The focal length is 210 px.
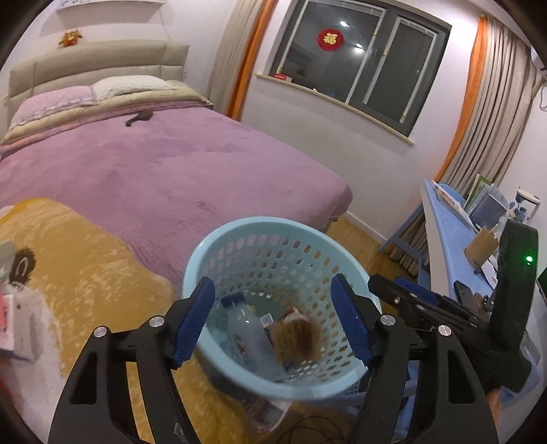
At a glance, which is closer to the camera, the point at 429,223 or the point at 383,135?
the point at 429,223

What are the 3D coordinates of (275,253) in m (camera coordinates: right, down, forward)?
(0.003, 0.050, 0.377)

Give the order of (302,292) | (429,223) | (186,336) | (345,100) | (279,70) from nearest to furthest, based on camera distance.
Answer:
(186,336) < (302,292) < (429,223) < (345,100) < (279,70)

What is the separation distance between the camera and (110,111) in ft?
3.009

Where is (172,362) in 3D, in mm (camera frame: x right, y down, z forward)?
(-39, 52, 61)

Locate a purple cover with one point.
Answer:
(171,164)

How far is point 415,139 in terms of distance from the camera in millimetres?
1286

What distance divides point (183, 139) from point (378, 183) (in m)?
1.516

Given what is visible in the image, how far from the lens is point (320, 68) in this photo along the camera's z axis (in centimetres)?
154.8

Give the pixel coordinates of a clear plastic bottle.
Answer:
[248,335]

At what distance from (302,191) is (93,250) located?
0.767m

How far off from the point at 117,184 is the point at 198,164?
0.325 metres

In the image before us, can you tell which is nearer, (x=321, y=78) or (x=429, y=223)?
(x=429, y=223)

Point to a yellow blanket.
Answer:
[85, 260]

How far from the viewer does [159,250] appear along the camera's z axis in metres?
0.422

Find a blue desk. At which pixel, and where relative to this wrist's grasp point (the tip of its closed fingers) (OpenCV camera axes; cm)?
(444,232), offset (61.7, -1.2, 44.2)

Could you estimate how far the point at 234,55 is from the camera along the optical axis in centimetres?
168.8

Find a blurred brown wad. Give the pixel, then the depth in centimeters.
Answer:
[296, 336], 32.0 centimeters

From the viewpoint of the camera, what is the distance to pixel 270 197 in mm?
731

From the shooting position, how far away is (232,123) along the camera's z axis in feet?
4.360

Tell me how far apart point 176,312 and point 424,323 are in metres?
0.141

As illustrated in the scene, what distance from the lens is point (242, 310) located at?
0.330m

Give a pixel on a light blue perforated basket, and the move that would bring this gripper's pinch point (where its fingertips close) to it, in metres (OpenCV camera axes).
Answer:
(260, 224), offset (-0.021, -0.038, 0.194)
